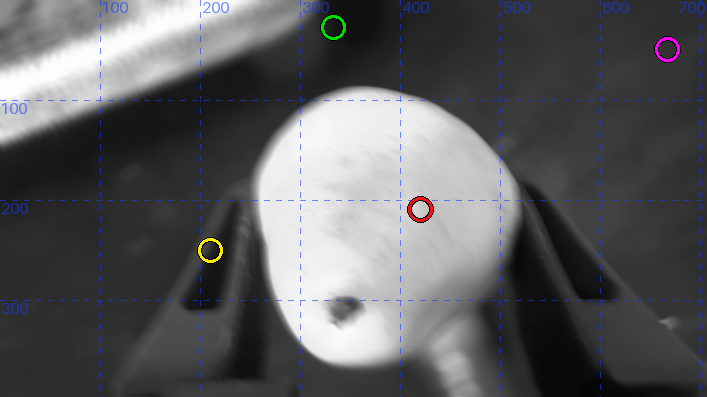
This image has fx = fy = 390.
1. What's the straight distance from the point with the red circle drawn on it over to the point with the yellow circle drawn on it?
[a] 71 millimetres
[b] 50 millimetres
[b]
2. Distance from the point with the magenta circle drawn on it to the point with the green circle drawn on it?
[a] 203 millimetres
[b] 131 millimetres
[a]
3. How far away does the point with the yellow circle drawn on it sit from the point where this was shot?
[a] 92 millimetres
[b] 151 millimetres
[a]
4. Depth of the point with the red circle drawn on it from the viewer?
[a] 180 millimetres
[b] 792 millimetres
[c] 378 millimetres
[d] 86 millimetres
[d]
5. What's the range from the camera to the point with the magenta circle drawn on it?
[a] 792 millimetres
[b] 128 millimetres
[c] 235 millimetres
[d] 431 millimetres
[c]
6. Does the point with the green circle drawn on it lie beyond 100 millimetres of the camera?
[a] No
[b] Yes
[b]
